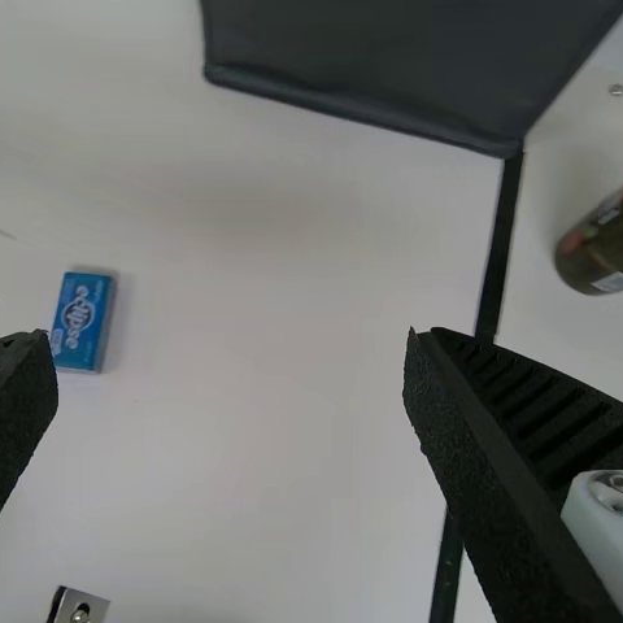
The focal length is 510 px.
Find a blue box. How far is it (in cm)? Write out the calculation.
Position in the image: (79, 325)
Opposite edges: (72, 369), (88, 273)
Size in pixels = sqrt((88 - 72)**2 + (369 - 273)**2) = 97 px
Actual size ~ 7.6 cm
Distance = focal length * actual size / size in pixels = 510 * 7.6 / 97 = 40.0 cm
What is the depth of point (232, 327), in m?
0.415
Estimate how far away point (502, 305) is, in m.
0.426
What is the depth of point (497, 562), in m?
0.071
